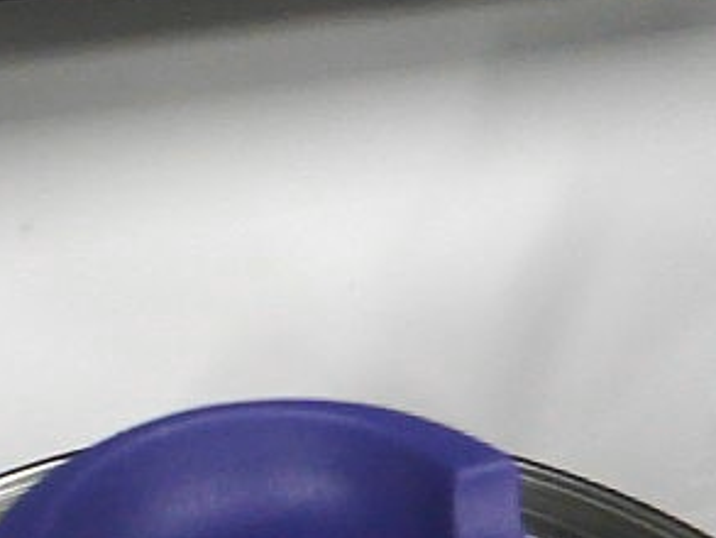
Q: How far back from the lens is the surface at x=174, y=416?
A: 12.0 cm
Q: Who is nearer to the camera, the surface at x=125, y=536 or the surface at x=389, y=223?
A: The surface at x=125, y=536
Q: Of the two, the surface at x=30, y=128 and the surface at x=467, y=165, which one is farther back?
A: The surface at x=467, y=165
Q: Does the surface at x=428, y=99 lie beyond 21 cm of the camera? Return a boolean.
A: True
